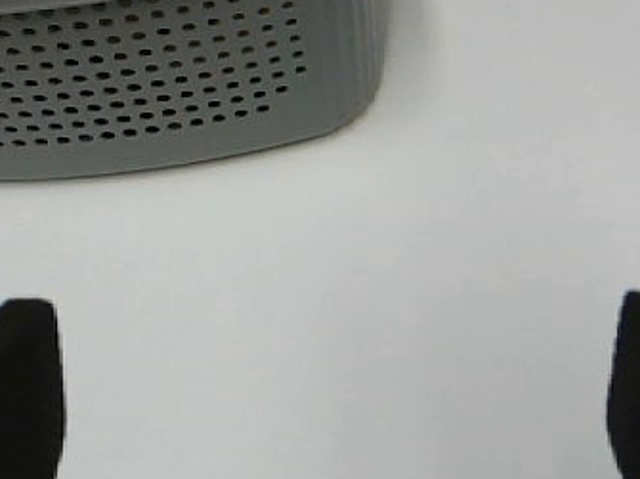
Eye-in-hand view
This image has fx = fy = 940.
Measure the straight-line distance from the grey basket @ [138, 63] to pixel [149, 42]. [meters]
0.014
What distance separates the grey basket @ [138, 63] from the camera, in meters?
0.389
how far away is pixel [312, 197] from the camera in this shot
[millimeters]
443
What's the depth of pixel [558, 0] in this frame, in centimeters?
49.2
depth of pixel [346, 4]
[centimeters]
39.2
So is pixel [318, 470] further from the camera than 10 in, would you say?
Yes.
